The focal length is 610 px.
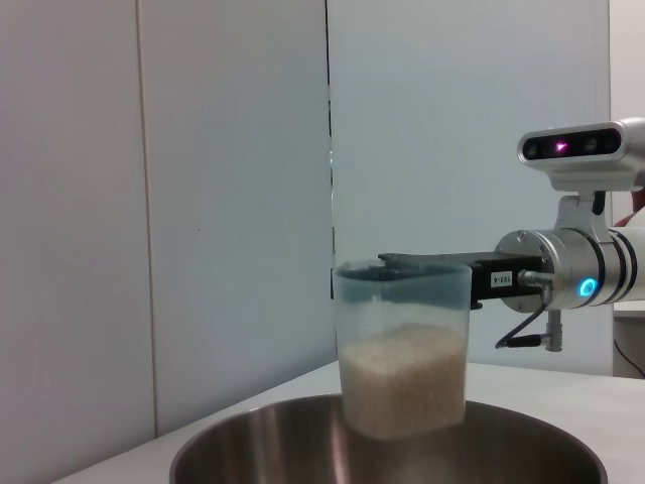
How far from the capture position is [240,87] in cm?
75.3

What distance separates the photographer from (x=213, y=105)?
2.327 ft

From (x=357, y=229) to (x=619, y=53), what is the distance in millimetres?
1866

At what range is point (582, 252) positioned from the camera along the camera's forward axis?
0.432m

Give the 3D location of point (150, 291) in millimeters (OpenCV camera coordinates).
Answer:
(-167, 48, 625)

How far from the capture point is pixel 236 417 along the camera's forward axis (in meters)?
0.380

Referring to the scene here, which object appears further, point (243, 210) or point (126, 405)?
point (243, 210)

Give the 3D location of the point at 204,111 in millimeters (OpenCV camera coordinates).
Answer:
(-126, -151, 695)

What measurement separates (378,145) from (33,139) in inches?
20.53

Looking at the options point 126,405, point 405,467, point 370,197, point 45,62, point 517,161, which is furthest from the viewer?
point 370,197

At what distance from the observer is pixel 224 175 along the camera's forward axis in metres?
0.726

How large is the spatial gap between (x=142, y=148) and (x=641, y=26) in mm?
2249

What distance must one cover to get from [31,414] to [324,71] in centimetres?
63.2

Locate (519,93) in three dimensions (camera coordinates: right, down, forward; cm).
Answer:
(26.8, -19.9, 81.3)

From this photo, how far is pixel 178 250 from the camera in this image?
0.660 metres

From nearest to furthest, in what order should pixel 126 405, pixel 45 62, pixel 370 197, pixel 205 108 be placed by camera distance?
1. pixel 45 62
2. pixel 126 405
3. pixel 205 108
4. pixel 370 197

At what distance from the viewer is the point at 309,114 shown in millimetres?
896

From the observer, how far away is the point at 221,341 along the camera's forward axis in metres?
0.720

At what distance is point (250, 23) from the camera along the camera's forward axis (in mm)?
772

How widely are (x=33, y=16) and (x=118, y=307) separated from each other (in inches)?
10.40

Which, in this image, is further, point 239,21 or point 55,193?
point 239,21

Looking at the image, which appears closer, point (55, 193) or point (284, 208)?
point (55, 193)

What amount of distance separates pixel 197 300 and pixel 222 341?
0.220 ft
